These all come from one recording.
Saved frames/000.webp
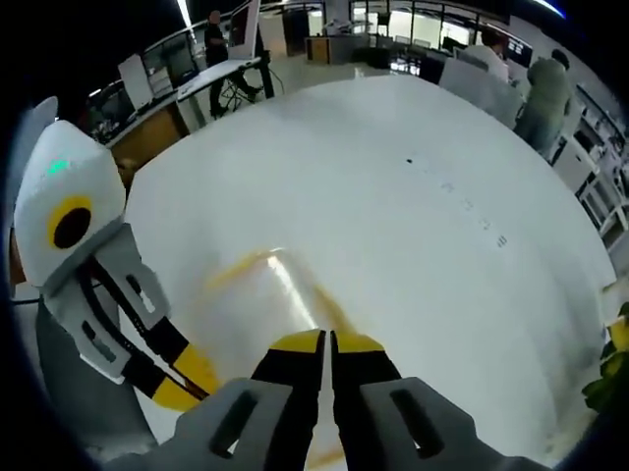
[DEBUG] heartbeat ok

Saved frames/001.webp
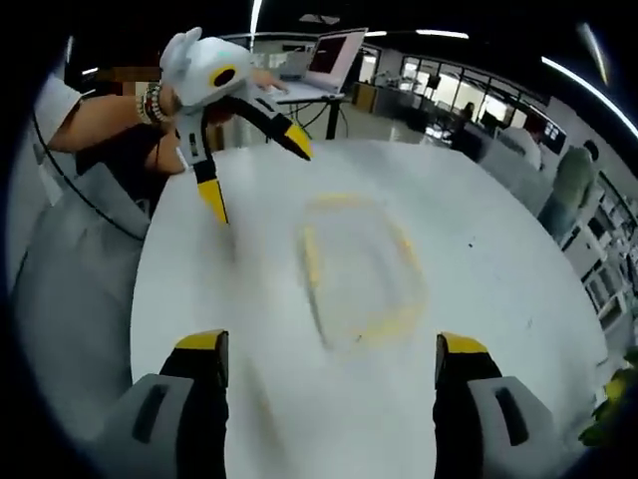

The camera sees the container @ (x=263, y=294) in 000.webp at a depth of 22.7 cm.
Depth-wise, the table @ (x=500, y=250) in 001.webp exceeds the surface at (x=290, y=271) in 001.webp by 8.7 cm.
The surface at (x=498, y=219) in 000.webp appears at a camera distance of 25.4 cm.
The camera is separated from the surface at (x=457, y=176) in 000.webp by 30.7 cm.
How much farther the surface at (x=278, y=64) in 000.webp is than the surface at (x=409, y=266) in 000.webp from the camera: 320.8 cm.
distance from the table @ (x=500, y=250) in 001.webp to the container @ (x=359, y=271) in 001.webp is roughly 35.8 cm
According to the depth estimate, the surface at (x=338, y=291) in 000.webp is 22.3 cm from the camera.
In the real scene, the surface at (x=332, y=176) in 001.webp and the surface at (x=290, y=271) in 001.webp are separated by 26.8 cm, point to point.
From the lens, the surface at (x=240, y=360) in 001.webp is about 18.8 cm away.
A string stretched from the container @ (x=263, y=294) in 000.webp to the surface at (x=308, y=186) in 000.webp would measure 17.2 cm.
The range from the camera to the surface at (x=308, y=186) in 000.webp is 30.9 cm.
